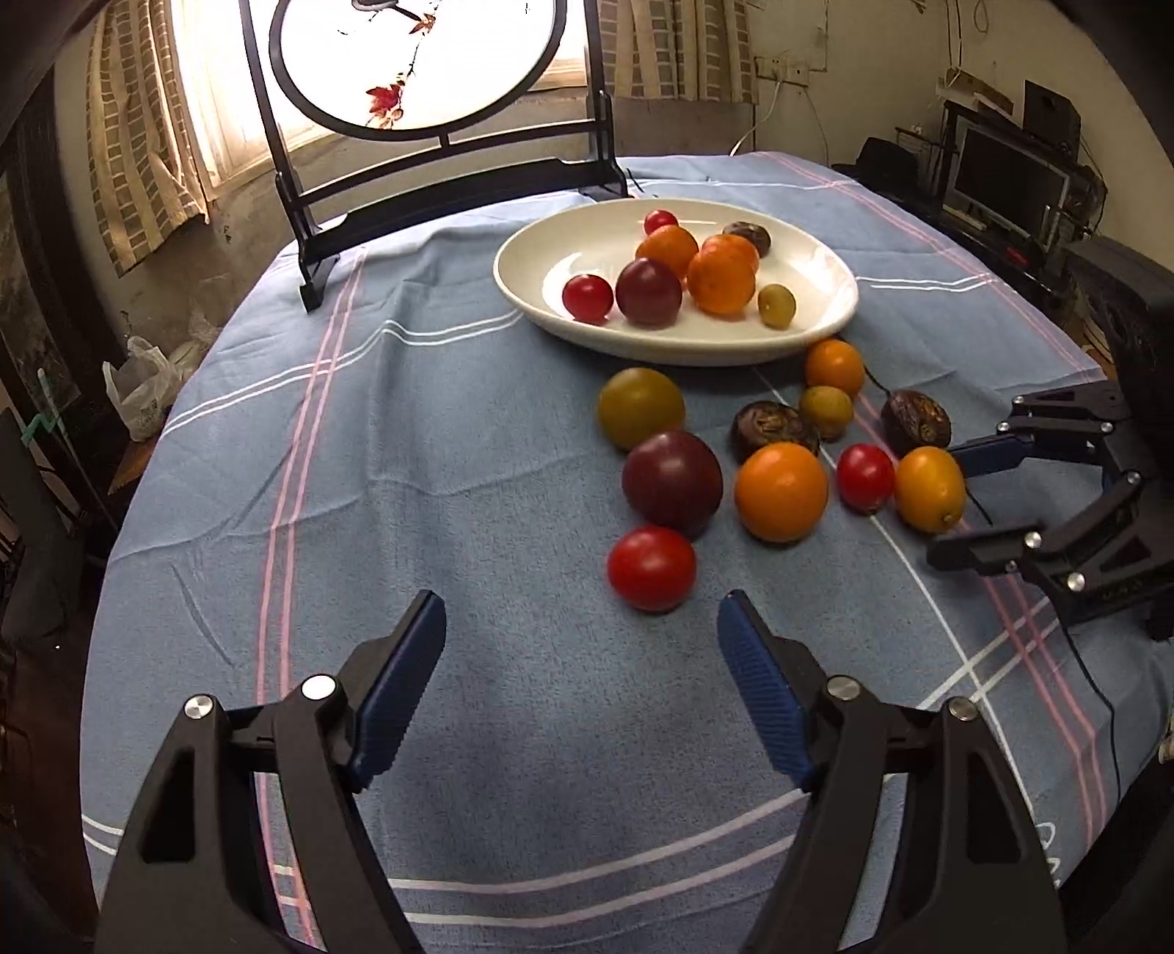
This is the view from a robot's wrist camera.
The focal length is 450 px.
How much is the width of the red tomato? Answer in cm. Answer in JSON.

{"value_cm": 3.0}

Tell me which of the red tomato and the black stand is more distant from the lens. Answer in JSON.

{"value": "black stand"}

